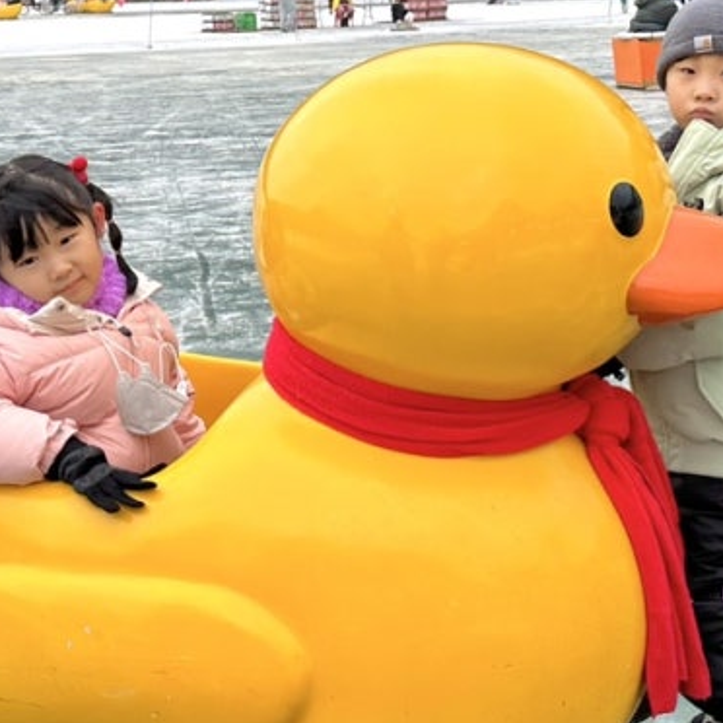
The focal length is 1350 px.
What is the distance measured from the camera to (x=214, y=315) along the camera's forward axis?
4602mm

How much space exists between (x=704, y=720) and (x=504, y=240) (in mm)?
1035

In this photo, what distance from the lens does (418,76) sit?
5.18 ft

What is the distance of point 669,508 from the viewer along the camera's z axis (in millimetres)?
1843

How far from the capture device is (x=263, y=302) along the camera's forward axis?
4.68 metres

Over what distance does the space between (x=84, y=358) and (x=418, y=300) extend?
558 mm

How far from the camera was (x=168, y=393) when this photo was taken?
72.5 inches

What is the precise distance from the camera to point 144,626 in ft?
5.58

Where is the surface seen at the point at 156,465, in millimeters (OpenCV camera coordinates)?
(-305, 154, 2018)

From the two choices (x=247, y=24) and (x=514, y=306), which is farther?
(x=247, y=24)

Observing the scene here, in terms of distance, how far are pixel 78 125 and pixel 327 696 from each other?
28.5ft

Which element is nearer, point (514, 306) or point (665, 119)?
point (514, 306)

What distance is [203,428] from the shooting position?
2234 millimetres

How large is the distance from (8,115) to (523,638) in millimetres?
9719

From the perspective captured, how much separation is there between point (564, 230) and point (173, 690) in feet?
2.44

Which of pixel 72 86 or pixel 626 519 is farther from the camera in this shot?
pixel 72 86

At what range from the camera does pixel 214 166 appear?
7.75 meters

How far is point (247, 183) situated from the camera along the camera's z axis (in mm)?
7133

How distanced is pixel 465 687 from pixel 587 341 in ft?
1.48

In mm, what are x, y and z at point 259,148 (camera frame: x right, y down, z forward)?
(-643, -1340, 8448)

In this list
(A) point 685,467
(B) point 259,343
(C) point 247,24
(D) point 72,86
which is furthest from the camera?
(C) point 247,24

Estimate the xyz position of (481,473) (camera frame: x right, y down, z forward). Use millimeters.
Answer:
(146, 136, 1684)

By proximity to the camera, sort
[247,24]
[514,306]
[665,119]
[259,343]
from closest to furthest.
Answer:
[514,306], [259,343], [665,119], [247,24]
